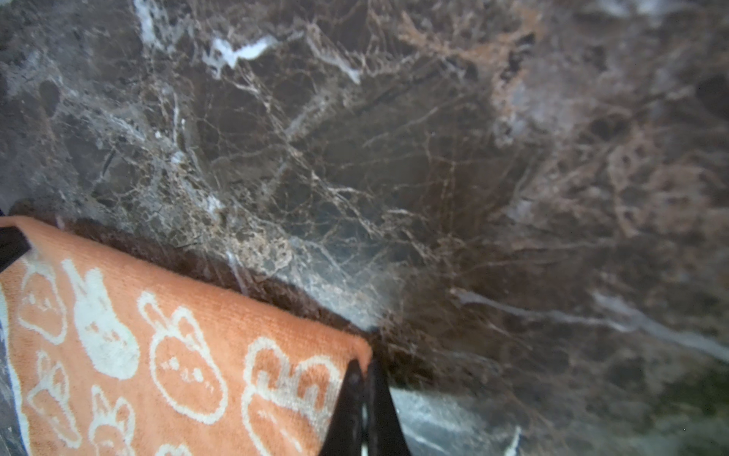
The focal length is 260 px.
Am I right that the surface at (644, 131) is closer to the camera than the orange towel at (158, 355), or not? Answer in JSON.
Answer: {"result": true}
Estimate depth: the surface at (382, 23). Answer in inches. Answer in JSON.
Answer: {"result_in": 3.0}
Is distance camera to the surface at (63, 390) smaller than 3 in? Answer in JSON.
Answer: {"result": false}
Depth of the surface at (510, 186) from the viewer, in inches? Answer in JSON.
Answer: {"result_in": 2.9}
Of the surface at (262, 437) and the surface at (557, 45), which sits deeper in the scene? Answer in JSON.
Answer: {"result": "surface at (262, 437)"}
Estimate the distance from the camera to the surface at (409, 306). Answer in inches. Answer in JSON.
Answer: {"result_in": 3.5}
Report the point-to-point distance between the surface at (382, 23) and the orange towel at (158, 355). Answer in inches. Answer in JSON.
Answer: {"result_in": 6.8}
